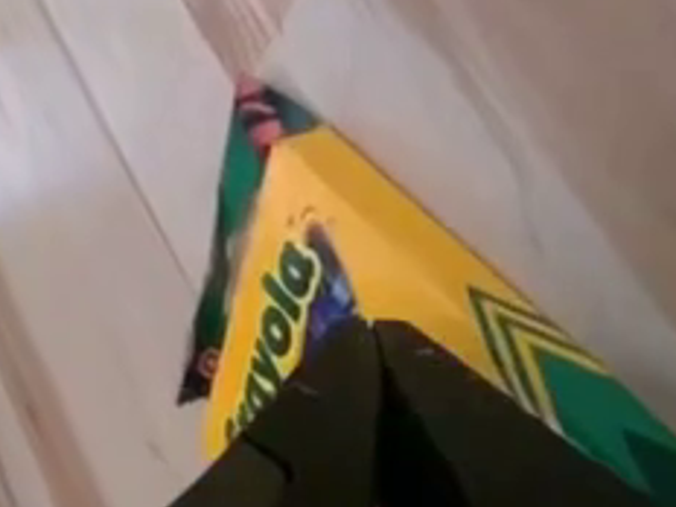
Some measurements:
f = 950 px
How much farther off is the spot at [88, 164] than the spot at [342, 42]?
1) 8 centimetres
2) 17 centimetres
1)
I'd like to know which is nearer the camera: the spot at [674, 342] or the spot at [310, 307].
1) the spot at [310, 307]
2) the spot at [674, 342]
2)
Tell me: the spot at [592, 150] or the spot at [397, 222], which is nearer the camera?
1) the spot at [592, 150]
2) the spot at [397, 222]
1)
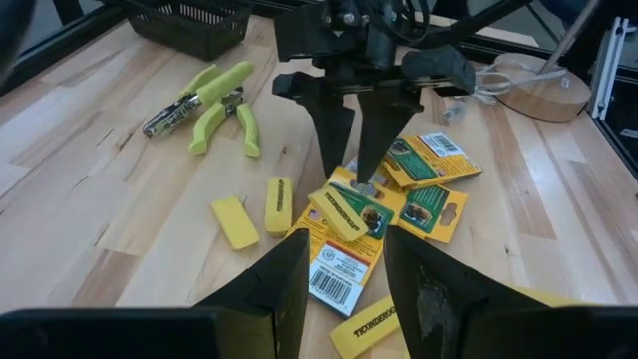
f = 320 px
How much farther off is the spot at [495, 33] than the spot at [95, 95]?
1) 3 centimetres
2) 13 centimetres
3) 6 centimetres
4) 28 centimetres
4)
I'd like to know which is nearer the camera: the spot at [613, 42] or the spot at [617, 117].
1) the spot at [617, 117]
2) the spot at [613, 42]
2)
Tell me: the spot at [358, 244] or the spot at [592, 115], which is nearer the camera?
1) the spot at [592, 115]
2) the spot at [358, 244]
2)
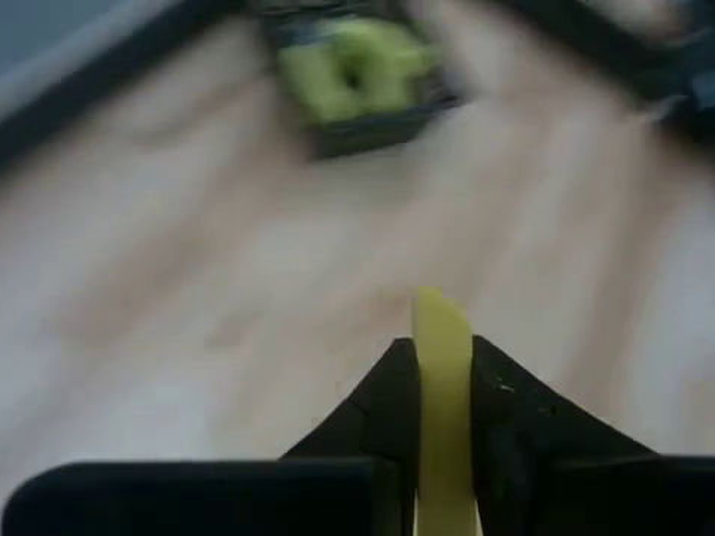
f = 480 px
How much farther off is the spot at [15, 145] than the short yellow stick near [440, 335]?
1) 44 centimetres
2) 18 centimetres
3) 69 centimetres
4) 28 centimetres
2)
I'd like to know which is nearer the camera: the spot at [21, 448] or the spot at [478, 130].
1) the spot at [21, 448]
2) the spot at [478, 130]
1)
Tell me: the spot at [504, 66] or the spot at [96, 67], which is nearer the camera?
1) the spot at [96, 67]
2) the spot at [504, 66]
1)
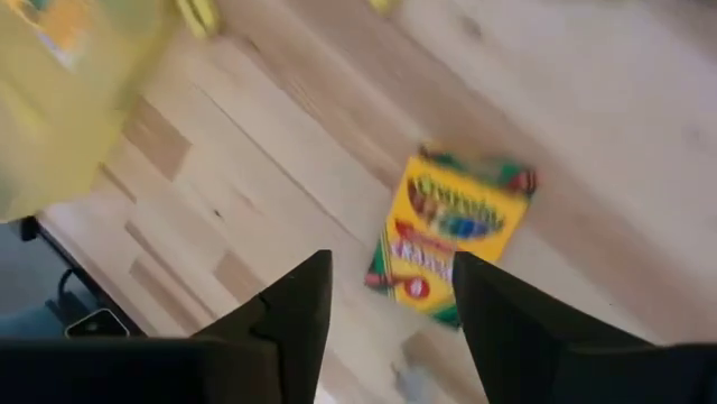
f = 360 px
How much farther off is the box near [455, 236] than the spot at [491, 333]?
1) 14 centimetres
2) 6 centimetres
1)
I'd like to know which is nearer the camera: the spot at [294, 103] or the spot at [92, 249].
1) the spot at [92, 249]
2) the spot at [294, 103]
2)
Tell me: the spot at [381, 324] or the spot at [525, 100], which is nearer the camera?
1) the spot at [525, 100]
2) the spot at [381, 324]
1)
